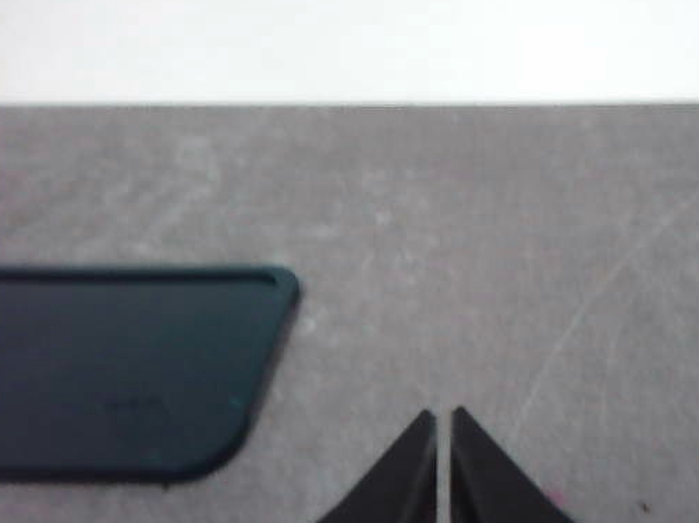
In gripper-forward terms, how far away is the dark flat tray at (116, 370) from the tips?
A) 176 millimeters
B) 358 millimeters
A) 176 millimeters

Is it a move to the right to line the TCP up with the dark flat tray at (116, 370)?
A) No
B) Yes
A) No

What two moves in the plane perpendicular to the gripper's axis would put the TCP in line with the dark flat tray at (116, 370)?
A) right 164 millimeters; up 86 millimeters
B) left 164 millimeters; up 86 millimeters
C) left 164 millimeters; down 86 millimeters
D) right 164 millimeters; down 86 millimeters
C) left 164 millimeters; down 86 millimeters

